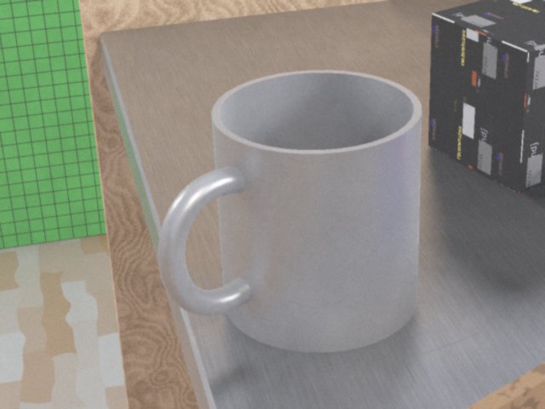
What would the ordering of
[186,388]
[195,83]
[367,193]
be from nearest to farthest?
1. [367,193]
2. [195,83]
3. [186,388]

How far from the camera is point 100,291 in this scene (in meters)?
1.835

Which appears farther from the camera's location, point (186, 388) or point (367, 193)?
point (186, 388)

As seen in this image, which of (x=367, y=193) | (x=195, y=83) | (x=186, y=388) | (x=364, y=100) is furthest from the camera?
(x=186, y=388)

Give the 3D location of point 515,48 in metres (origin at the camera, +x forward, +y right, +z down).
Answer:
(0.535, 0.111, -0.071)

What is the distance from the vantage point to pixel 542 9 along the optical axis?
577 millimetres

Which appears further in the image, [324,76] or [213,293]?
[324,76]

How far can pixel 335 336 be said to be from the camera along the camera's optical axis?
45.1cm

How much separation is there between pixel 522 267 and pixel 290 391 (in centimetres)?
13.0

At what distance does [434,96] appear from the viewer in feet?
1.960

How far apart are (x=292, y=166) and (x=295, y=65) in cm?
31.6

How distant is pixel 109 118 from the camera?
0.824 m

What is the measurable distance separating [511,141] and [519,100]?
0.073 ft

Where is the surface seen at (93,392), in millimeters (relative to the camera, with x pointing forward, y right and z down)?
(1605, -246, 257)

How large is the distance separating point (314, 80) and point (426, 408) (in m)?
0.145

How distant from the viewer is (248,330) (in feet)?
1.524

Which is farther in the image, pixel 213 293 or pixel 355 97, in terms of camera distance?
pixel 355 97

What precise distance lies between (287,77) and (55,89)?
1.426 meters

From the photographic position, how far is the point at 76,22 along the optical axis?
1.816 m

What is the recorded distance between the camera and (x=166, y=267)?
0.423 meters

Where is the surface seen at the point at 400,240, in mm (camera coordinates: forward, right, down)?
(447, 49, 14)

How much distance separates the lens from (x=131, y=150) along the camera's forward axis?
642 mm

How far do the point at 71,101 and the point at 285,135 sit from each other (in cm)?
142.4
